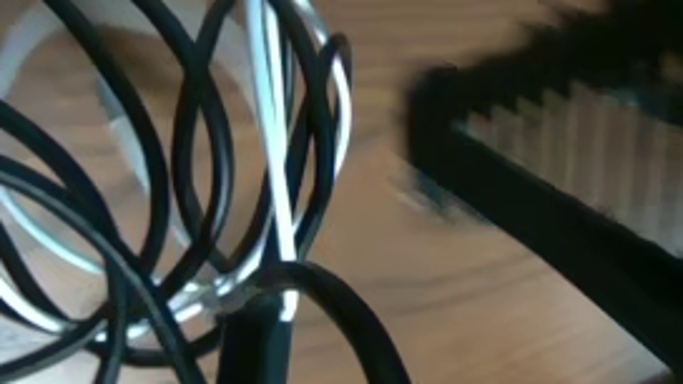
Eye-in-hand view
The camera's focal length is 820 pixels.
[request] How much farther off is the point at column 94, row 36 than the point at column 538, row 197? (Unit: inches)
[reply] 4.9 in.
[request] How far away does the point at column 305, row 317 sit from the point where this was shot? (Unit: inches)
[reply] 13.4 in.
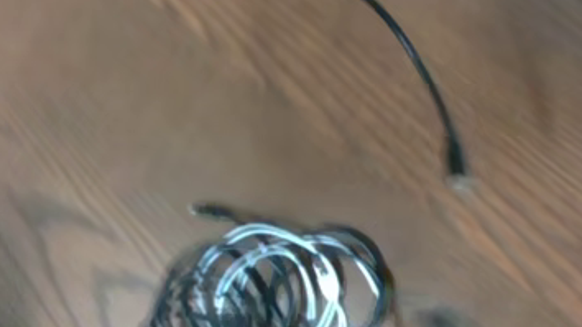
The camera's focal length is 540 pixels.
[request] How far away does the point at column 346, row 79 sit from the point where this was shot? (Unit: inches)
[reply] 18.0 in.
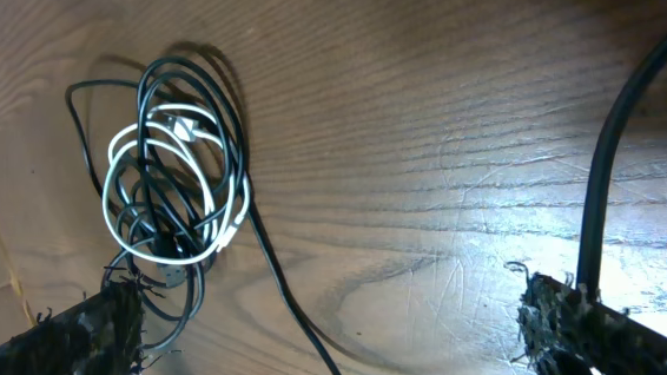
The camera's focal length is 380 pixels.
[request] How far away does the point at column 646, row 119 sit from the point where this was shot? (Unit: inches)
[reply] 4.6 in.
